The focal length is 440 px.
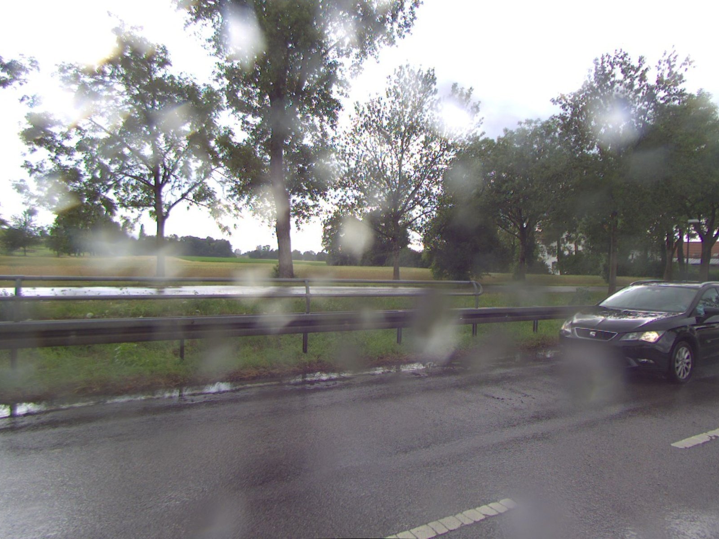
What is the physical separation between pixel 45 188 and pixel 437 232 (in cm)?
2495

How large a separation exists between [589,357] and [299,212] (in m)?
20.1

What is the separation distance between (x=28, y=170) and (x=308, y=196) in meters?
12.8

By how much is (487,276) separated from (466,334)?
31.5 meters

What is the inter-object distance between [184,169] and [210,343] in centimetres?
1577

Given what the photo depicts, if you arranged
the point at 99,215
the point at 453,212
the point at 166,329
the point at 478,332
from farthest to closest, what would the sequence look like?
the point at 453,212 → the point at 99,215 → the point at 478,332 → the point at 166,329

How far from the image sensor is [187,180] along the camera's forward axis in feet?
71.2

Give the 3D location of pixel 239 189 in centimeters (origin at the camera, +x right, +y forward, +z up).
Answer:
(-677, 2508, 435)

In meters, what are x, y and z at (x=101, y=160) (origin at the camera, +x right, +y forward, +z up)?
(-10.92, 18.96, 4.44)

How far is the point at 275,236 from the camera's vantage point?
25842mm

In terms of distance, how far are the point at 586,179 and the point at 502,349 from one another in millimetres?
17161

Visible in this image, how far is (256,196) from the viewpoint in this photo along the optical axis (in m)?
26.0

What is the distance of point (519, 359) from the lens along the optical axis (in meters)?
9.79

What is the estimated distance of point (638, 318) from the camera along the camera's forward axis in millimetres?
6987

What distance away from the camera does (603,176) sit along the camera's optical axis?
21.8m

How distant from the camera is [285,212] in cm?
2537

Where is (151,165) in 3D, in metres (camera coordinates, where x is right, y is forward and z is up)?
(-9.97, 21.38, 4.77)

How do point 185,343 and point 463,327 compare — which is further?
point 463,327

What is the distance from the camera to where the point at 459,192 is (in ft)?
113

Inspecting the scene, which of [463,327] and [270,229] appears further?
[270,229]

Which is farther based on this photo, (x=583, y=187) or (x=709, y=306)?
(x=583, y=187)

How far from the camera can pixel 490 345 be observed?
861cm

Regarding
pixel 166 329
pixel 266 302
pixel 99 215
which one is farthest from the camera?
pixel 99 215
